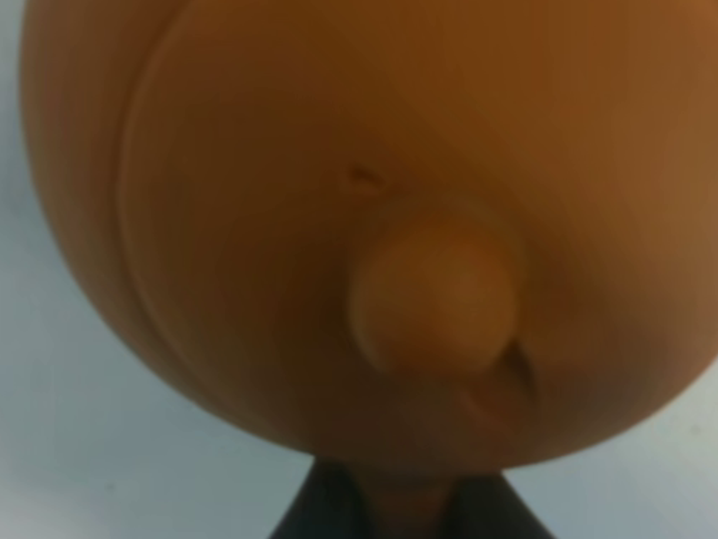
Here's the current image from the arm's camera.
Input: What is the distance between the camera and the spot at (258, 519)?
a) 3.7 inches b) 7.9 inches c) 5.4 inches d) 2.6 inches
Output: b
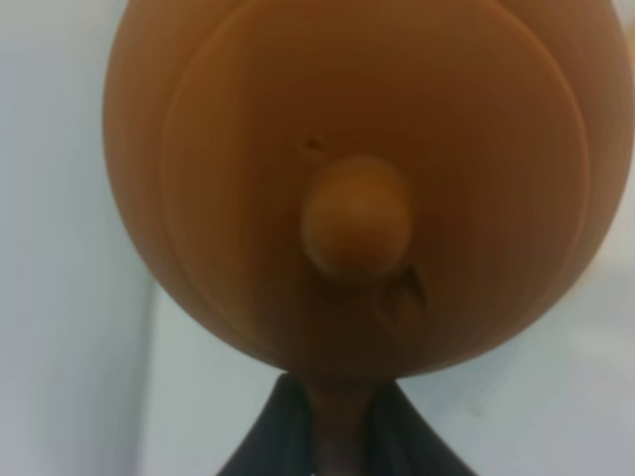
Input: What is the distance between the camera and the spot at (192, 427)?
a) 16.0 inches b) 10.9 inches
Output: a
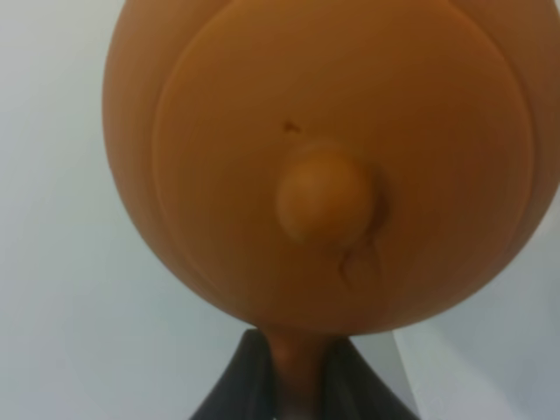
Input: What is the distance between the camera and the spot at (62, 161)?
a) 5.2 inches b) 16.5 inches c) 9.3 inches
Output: c
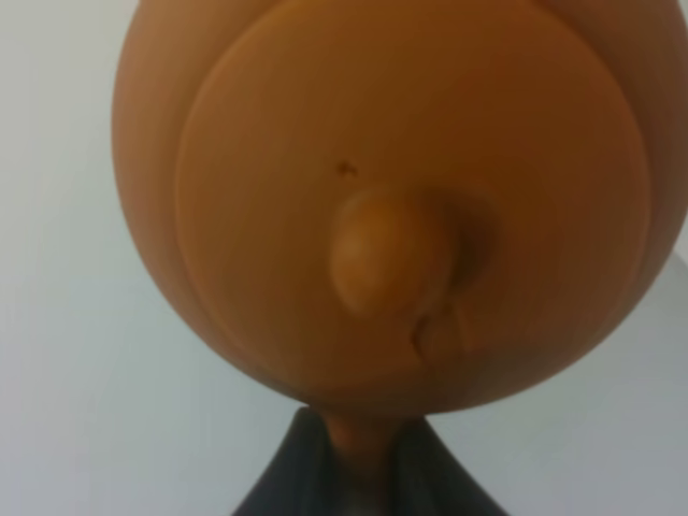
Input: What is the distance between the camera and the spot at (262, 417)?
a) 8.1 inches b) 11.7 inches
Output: b
